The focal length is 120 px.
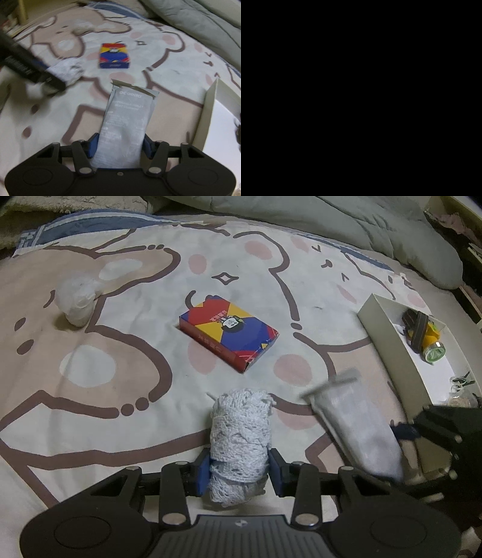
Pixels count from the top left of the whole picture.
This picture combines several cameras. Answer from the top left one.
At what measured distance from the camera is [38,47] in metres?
0.259

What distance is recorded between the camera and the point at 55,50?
26.4 cm

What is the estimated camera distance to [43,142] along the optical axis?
13.2 centimetres

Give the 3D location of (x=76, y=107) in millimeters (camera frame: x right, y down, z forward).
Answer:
(-67, 14, 173)

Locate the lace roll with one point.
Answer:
(68,70)

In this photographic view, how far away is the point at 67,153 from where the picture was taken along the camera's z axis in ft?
0.263

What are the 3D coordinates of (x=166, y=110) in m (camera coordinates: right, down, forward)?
(0.077, 0.019, 0.184)

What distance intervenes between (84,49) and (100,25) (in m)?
0.166

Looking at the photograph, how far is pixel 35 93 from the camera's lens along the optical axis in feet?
0.591

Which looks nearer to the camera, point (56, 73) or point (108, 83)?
point (56, 73)

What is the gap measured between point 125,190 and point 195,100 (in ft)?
0.735

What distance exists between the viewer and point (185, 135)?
15.8cm

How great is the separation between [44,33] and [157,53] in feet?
1.262

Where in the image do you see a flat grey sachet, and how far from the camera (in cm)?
(126, 114), 13.1 cm

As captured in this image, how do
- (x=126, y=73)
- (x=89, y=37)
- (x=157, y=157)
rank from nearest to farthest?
(x=157, y=157) < (x=126, y=73) < (x=89, y=37)

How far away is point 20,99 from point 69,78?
0.116 metres

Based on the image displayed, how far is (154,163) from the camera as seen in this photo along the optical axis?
2.32 inches

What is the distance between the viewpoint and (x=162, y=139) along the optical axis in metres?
0.154

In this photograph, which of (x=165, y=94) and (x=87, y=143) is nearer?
(x=87, y=143)
